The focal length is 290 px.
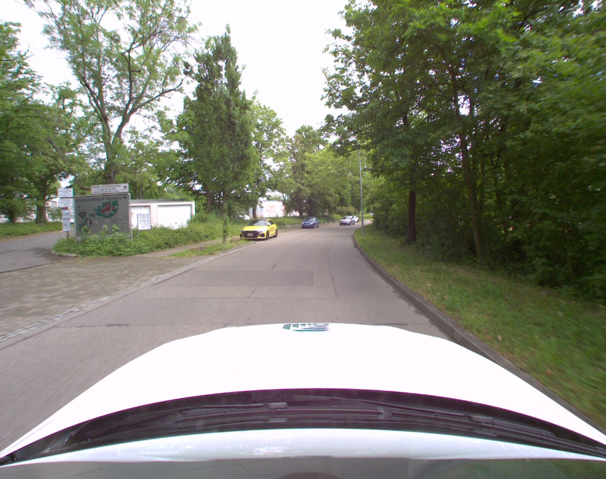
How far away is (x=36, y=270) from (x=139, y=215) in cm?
495

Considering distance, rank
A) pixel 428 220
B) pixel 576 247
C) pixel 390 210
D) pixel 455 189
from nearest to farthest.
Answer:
pixel 576 247 → pixel 455 189 → pixel 428 220 → pixel 390 210

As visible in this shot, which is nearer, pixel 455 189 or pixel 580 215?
pixel 580 215

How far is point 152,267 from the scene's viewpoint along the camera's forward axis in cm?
936

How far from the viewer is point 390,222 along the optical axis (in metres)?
18.2

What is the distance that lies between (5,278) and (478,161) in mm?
13953

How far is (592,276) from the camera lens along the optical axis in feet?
12.9

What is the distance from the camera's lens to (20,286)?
699 centimetres

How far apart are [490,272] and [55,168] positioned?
35.6 metres

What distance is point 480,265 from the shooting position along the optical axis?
25.0ft

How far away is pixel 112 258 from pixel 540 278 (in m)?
13.8

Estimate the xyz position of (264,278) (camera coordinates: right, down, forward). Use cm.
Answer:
(-96, 95, 724)

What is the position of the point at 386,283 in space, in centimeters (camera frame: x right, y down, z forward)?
(192, 98, 666)

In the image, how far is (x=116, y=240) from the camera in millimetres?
12550

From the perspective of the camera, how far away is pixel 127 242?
1268 centimetres

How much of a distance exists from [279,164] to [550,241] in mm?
34878

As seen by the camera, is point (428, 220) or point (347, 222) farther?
point (347, 222)

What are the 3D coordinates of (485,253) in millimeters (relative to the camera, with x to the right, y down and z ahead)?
(5382, 400, 8486)

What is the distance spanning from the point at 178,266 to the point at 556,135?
31.9 ft

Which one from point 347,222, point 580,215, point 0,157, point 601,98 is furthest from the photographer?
point 347,222

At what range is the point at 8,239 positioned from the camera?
21955mm

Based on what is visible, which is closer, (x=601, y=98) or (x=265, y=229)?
(x=601, y=98)

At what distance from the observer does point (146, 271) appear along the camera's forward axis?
330 inches
